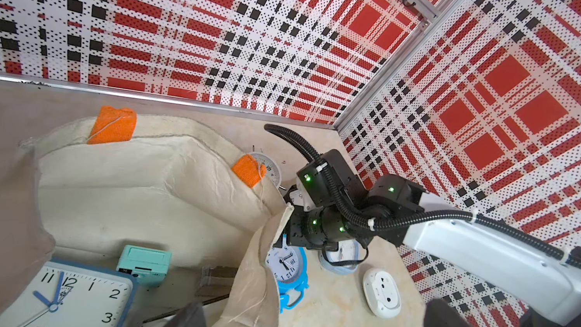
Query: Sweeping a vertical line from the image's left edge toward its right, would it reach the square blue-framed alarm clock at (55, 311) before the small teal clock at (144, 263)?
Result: Yes.
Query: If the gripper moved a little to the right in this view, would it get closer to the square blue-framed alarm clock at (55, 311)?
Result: No.
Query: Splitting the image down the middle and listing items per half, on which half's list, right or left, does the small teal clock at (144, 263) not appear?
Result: Right.
